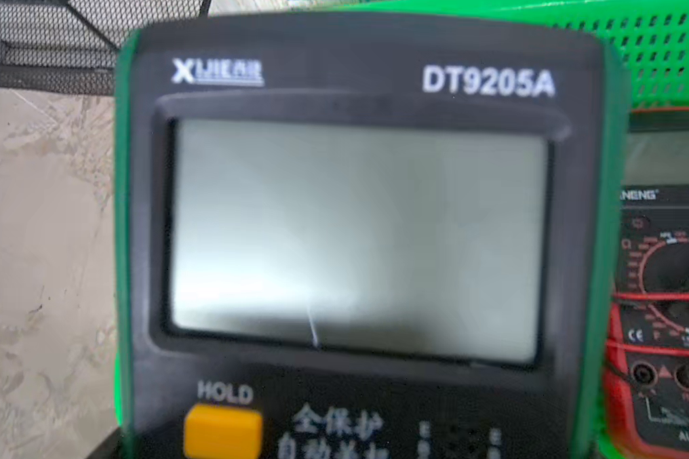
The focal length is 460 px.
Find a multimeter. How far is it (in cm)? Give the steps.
Location: (369, 169)
Endpoints: (119, 307), (607, 307)
Size in the image = 607 − 119 = 488 px
Physical size ≈ 7.0 cm
Distance from the camera = focal length × physical size / size in the image = 460 × 7.0 / 488 = 6.6 cm
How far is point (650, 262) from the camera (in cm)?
25.0
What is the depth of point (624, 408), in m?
0.227
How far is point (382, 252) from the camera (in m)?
0.064
